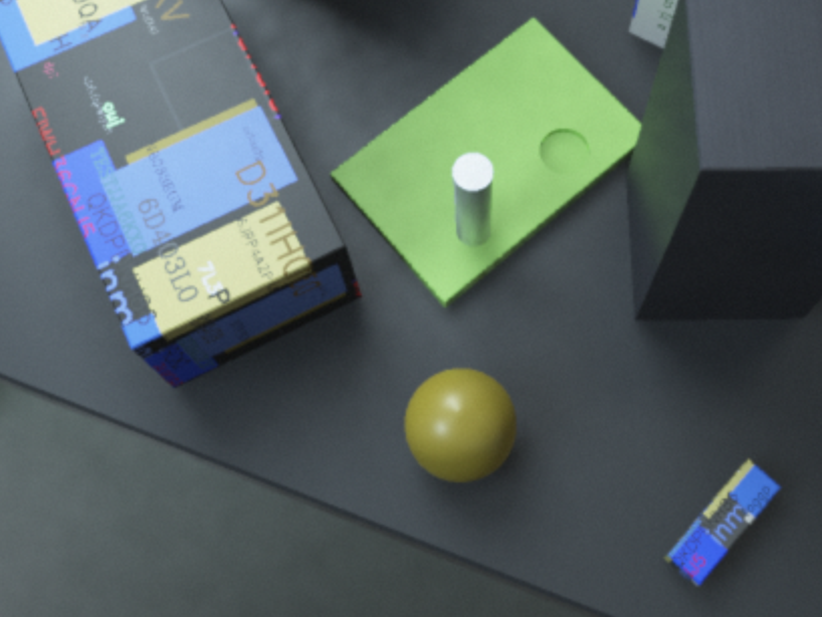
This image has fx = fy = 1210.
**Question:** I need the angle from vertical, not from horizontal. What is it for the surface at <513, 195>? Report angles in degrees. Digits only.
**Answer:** 90

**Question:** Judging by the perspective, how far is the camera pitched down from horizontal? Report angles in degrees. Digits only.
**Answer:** 73

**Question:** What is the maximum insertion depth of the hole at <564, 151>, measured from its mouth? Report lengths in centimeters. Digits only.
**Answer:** 0.4

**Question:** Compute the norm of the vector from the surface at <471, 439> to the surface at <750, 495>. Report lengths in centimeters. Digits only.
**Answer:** 12.3

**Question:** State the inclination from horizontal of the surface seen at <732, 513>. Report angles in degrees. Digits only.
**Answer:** 0

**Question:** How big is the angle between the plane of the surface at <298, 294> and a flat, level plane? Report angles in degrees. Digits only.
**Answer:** 90

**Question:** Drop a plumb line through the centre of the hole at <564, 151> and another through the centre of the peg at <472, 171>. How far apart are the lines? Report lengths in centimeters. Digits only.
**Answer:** 5.9

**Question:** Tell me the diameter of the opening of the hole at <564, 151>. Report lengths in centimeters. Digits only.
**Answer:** 2.4

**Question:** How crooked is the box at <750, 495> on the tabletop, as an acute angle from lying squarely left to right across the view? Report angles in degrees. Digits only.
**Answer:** 46

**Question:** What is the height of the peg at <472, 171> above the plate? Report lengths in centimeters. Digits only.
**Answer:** 7.0

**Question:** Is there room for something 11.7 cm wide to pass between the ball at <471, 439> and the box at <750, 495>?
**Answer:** No.

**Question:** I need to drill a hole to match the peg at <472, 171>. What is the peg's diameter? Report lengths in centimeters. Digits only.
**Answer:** 1.6

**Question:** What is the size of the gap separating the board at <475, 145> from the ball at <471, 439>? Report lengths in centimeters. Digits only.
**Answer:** 3.7

